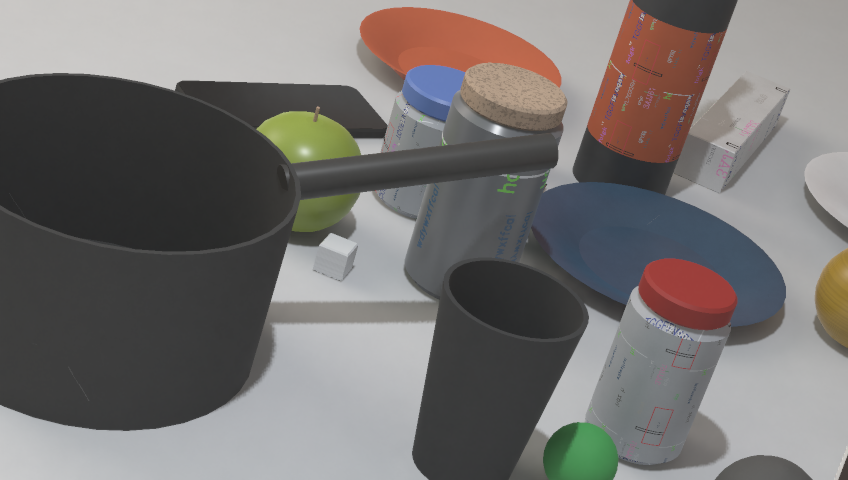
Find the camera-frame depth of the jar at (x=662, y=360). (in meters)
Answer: 1.007
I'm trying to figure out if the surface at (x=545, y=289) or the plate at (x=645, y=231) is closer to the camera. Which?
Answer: surface at (x=545, y=289)
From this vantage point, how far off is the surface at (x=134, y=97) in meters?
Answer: 1.055
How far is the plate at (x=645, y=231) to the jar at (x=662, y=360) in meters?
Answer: 0.318
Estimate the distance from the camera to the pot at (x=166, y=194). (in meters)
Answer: 1.081
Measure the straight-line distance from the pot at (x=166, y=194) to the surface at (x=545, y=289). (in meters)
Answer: 0.255
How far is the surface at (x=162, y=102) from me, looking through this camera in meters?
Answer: 1.056
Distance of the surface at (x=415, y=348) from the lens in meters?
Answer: 1.095
